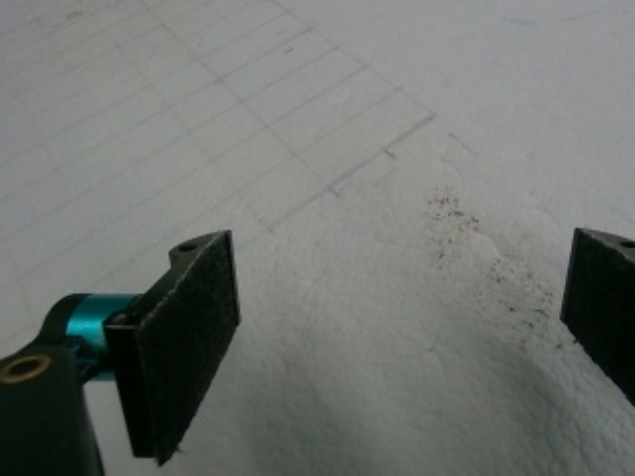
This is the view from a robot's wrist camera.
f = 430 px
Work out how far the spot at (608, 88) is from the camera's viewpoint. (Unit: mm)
145mm
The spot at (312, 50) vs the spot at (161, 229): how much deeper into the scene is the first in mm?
38mm
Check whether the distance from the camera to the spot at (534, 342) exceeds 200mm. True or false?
false
